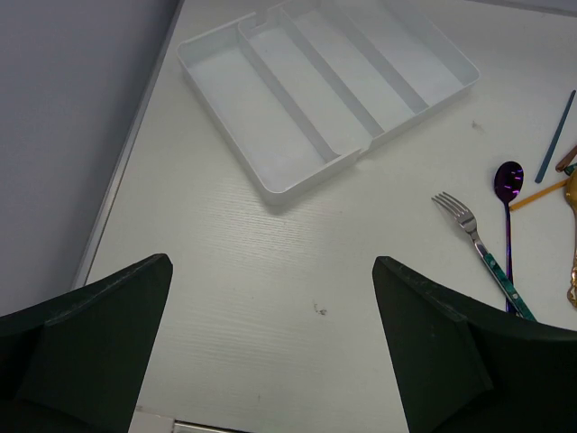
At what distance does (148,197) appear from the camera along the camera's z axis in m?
0.46

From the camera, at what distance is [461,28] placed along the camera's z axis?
571 millimetres

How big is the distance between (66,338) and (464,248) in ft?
1.52

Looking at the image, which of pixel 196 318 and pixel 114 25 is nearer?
pixel 196 318

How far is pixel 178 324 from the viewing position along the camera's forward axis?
407 millimetres

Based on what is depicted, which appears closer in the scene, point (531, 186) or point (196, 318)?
point (196, 318)

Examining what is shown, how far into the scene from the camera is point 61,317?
8.1 cm

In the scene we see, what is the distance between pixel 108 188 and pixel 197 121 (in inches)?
5.98

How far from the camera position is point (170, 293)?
41.8 centimetres

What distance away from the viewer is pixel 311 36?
550 millimetres

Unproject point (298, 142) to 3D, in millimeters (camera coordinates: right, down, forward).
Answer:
(19, -109, 485)

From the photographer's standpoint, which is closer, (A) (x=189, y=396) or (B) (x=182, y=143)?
(A) (x=189, y=396)

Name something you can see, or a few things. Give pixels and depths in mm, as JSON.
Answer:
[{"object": "purple spoon", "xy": [506, 200], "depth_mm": 467}, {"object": "teal-handled silver fork", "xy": [478, 248], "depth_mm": 442}]

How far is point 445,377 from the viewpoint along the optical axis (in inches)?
3.33

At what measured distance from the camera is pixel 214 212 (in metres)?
0.45

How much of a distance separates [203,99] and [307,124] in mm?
150

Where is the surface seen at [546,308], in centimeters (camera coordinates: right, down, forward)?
(32.2, 10.7, 42.7)

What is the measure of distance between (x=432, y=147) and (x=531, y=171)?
14.3cm
